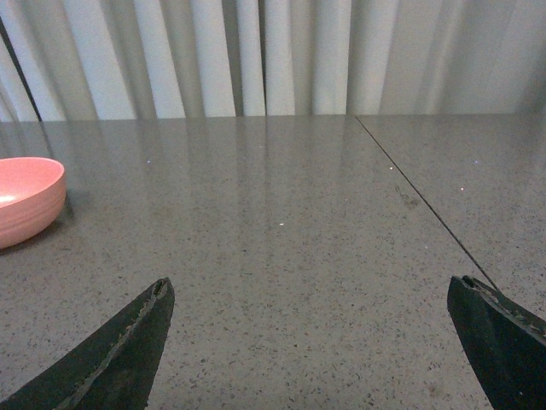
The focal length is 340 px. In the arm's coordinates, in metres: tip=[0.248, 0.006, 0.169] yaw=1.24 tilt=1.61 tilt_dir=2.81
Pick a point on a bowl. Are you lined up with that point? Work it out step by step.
Bowl: pixel (21, 213)
Spot straight below the gripper: below the picture
Offset right in the picture ~ -0.230 m
Offset up in the picture ~ 0.179 m
Picture right, in the arm's axes = (cos(yaw), sin(yaw)) = (cos(1.24), sin(1.24)) = (0.325, 0.946)
Picture up, in the arm's axes = (-sin(yaw), cos(yaw)) = (-0.946, 0.325)
Move = offset right * picture right + offset up * picture up = -0.230 * (0.325, 0.946) + 0.179 * (-0.946, 0.325) = (-0.244, -0.159) m
Goal = tip + move = (0.248, 0.006) + (-0.244, -0.159) = (0.004, -0.153) m
Distance to move = sqrt((-0.244)**2 + (-0.159)**2) = 0.291 m
Lined up (within 0.02 m)? 0.291 >= 0.02, so no
